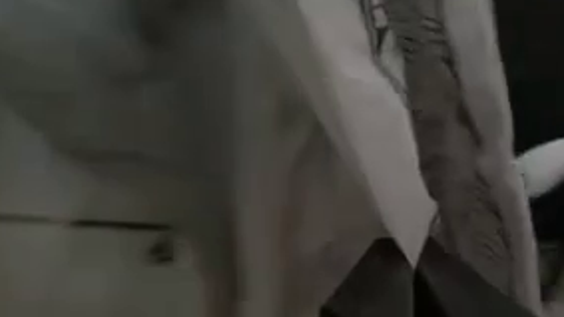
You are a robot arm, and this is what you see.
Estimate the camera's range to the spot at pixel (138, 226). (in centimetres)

About 303.6 cm

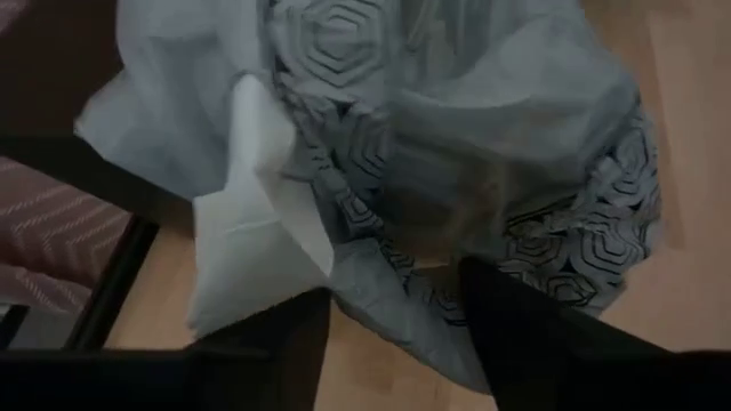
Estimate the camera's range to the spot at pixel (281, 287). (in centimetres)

About 7.9 cm

